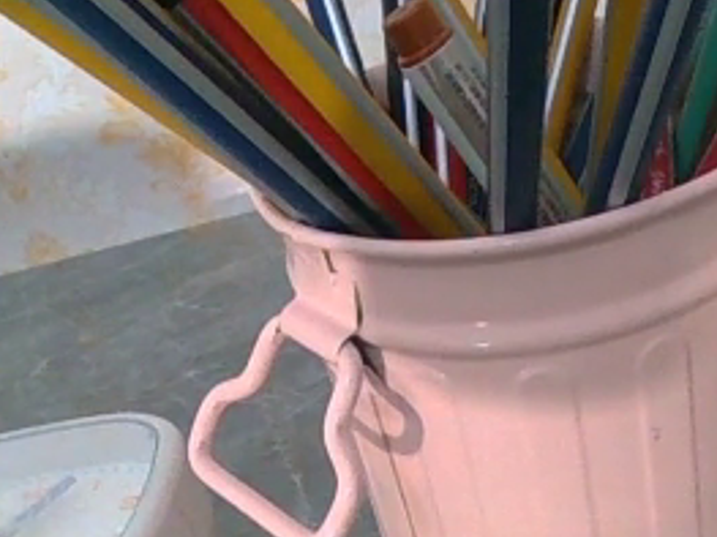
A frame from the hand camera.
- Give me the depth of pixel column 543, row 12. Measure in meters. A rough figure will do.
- Pixel column 543, row 12 lies at roughly 0.12 m from the camera.
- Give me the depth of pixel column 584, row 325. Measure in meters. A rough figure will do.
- Pixel column 584, row 325 lies at roughly 0.16 m from the camera.
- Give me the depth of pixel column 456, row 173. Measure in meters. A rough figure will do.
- Pixel column 456, row 173 lies at roughly 0.19 m from the camera.
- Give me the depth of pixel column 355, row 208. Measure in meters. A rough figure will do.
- Pixel column 355, row 208 lies at roughly 0.16 m from the camera.
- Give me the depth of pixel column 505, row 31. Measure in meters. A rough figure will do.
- Pixel column 505, row 31 lies at roughly 0.13 m from the camera.
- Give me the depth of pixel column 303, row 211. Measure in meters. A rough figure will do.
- Pixel column 303, row 211 lies at roughly 0.17 m from the camera.
